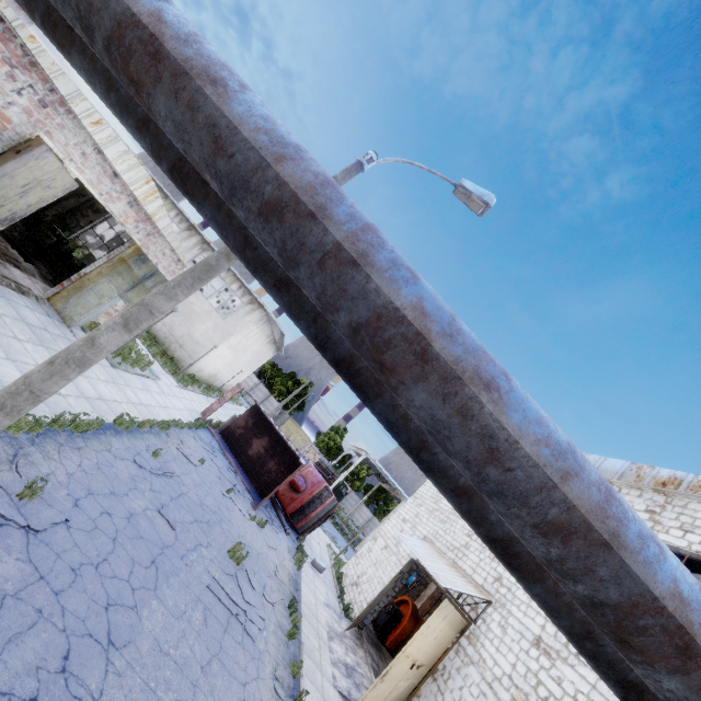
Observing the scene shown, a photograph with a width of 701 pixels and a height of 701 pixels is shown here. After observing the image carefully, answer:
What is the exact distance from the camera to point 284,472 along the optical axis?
65.0ft

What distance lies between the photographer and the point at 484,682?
9.63 metres

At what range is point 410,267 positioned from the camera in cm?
194

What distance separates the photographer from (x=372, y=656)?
48.6 feet

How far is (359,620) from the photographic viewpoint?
50.3ft

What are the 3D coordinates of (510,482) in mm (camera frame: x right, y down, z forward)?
(813, 669, 1776)

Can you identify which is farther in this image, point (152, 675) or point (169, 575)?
point (169, 575)

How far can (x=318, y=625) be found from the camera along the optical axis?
43.6 feet

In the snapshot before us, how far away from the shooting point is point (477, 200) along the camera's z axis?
7.34m

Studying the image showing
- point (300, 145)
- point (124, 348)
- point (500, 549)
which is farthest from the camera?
point (124, 348)

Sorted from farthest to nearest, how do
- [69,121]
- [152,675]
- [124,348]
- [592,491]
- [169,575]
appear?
[124,348]
[69,121]
[169,575]
[152,675]
[592,491]

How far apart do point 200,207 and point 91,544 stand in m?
6.95

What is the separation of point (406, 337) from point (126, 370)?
1709 centimetres

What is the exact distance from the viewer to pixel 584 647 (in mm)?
2715

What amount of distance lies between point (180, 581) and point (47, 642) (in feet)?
12.0

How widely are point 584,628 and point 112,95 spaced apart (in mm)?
5811

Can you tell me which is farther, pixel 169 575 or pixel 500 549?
pixel 169 575

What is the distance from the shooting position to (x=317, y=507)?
2105cm

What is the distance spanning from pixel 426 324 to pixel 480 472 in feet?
2.73

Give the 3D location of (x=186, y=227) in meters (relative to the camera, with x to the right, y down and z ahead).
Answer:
(-13.29, -10.00, 28.44)

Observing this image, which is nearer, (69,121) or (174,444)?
(69,121)

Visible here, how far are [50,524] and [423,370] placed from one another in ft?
24.6

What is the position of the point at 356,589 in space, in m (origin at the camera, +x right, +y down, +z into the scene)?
(0.32, 12.89, 18.88)
